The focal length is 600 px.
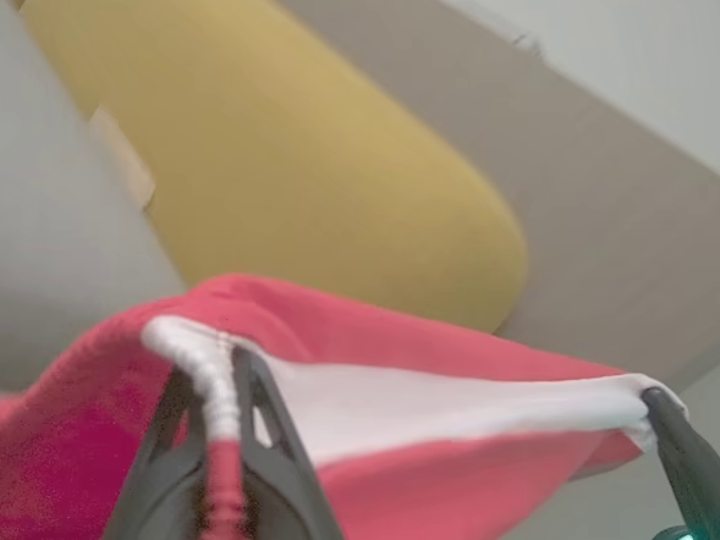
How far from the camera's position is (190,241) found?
79.2 cm

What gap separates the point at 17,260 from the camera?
43.7cm

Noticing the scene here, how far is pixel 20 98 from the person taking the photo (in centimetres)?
66.9

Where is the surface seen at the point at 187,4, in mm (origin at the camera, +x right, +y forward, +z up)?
(-280, 974, 438)

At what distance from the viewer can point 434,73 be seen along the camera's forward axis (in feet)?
3.612

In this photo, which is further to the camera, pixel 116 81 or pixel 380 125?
pixel 116 81

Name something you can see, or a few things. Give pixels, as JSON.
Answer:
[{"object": "red garment", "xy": [9, 488]}]

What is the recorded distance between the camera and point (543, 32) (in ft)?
4.420

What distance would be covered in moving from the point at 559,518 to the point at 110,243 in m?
0.832

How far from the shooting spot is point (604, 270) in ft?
2.918

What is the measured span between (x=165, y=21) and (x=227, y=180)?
37.1 centimetres

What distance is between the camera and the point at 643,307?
85.8cm

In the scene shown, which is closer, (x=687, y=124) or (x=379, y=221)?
(x=379, y=221)

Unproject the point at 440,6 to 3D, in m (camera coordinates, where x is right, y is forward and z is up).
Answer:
(0.133, 1.136, 0.459)

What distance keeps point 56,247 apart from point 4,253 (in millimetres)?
64

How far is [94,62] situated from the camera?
102.6cm

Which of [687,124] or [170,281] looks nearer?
[170,281]

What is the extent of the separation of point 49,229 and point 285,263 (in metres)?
0.293
